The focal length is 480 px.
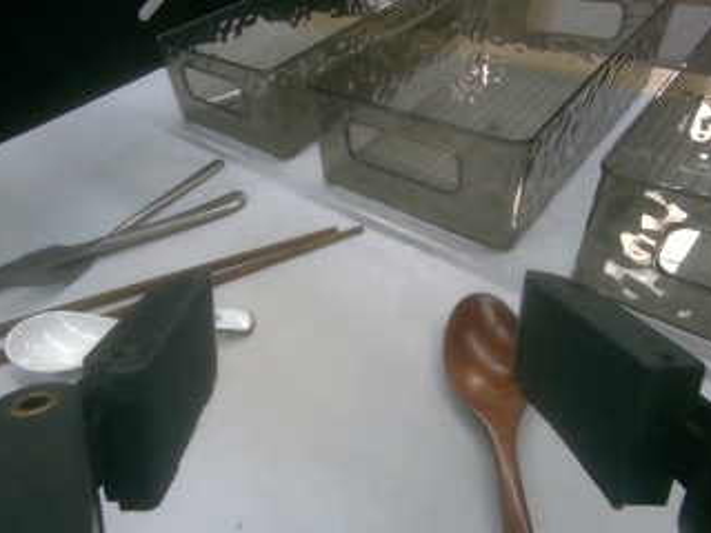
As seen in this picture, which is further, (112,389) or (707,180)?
(707,180)

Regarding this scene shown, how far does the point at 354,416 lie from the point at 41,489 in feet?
0.635

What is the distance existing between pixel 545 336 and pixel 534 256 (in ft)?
0.712

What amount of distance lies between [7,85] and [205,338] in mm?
1077

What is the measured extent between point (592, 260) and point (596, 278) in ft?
0.036

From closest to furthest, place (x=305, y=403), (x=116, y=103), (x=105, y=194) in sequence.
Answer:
(x=305, y=403)
(x=105, y=194)
(x=116, y=103)

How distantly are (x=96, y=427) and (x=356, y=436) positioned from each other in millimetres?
176

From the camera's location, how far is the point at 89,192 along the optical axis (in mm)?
390

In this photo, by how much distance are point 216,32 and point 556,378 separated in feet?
1.535

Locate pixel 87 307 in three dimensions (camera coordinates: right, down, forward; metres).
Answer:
(-0.170, 0.026, 0.295)

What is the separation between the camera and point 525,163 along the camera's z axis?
0.255 m

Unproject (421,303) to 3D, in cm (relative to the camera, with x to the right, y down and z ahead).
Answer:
(3.7, 2.1, 27.8)

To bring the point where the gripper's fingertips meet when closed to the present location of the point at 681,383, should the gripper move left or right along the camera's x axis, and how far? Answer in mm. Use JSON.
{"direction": "right", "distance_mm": 43}

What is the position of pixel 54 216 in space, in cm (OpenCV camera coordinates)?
(-24.1, -4.0, 36.9)

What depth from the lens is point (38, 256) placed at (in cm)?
32.4

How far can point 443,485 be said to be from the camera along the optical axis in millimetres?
207

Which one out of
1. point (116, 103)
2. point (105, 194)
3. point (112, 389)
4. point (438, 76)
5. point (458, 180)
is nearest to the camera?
point (112, 389)

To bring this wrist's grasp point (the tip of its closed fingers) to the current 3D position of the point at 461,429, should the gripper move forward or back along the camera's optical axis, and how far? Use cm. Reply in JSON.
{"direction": "forward", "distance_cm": 11.1}

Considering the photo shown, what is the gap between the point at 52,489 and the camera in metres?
0.047

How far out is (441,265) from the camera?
0.297 metres

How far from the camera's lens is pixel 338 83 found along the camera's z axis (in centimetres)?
34.2

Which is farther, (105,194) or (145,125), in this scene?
(145,125)

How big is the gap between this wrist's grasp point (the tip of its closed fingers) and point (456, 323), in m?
0.141

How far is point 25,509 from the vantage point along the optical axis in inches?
1.77

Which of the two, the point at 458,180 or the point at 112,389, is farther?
the point at 458,180

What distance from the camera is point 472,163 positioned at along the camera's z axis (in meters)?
0.268

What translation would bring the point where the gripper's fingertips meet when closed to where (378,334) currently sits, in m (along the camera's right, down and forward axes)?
(0.011, 0.030, 0.153)
